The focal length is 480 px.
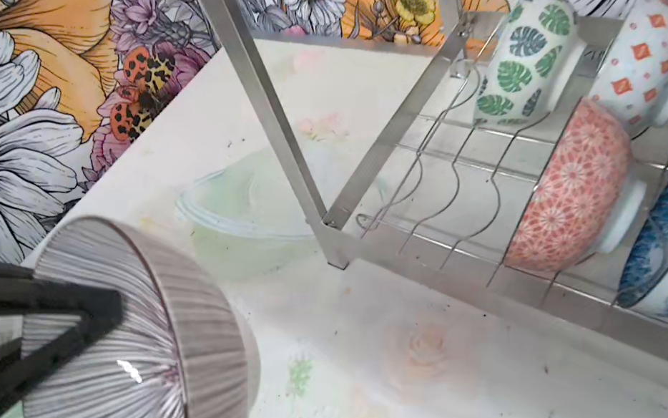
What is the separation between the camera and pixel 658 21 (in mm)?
337

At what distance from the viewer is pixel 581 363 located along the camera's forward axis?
0.340 meters

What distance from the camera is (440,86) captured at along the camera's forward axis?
0.570 meters

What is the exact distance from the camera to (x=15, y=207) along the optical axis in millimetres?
651

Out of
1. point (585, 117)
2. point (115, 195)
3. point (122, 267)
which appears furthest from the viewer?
point (115, 195)

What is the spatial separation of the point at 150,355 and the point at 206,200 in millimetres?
394

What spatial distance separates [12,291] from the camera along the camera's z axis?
0.569 ft

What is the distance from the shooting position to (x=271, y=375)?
410 millimetres

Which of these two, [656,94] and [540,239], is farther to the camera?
[656,94]

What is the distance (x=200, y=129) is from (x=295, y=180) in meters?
0.351

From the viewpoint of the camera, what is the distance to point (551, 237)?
0.297 meters

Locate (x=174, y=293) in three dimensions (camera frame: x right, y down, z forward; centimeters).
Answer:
(-4.8, 2.4, 14.1)

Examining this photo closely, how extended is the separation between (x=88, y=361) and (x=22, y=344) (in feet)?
0.088

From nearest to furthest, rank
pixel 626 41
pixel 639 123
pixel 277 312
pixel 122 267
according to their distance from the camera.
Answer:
pixel 122 267, pixel 626 41, pixel 639 123, pixel 277 312

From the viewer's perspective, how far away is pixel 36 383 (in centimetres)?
18.5

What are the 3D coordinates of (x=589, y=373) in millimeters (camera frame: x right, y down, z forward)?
(177, 108, 334)

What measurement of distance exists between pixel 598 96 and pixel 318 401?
11.72 inches

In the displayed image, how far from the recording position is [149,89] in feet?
2.536

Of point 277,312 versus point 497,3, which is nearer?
point 277,312

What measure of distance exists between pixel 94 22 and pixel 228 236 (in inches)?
15.14

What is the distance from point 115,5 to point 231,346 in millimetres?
695

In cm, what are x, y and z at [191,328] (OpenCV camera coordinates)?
(-4.3, 3.4, 13.9)

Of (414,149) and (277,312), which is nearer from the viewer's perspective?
(277,312)
